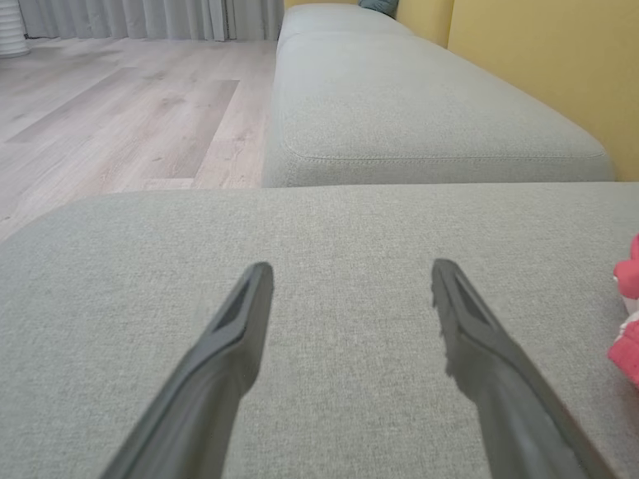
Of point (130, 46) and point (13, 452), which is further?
point (130, 46)

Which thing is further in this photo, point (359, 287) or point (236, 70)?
point (236, 70)

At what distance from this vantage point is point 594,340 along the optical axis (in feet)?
0.75

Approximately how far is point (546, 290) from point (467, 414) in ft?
0.39

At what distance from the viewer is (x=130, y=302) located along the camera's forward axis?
0.894 ft

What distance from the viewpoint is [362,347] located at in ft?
0.76

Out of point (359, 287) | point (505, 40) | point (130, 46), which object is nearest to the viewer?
point (359, 287)

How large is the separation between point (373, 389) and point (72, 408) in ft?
0.50

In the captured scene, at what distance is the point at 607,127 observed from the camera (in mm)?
675

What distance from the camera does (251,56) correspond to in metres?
2.86

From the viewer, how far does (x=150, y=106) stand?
1845mm

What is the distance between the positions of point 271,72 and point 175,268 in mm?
2402

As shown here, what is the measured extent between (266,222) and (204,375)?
0.28 meters

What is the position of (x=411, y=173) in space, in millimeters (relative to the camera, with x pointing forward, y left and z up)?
(579, -134, 96)

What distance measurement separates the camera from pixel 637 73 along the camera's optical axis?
1.997 feet

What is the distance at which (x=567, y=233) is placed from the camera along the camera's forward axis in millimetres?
322

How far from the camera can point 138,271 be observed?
29.9 cm

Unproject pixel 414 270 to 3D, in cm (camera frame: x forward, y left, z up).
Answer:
(28.6, -6.8, -2.3)

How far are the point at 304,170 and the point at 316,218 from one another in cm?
24.1

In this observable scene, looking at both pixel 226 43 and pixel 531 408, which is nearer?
pixel 531 408

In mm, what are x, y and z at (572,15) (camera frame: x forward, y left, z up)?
(767, -515, 458)

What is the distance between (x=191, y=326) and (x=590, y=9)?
905 mm

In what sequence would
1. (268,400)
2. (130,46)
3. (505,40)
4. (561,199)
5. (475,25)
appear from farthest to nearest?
(130,46) > (475,25) > (505,40) > (561,199) > (268,400)
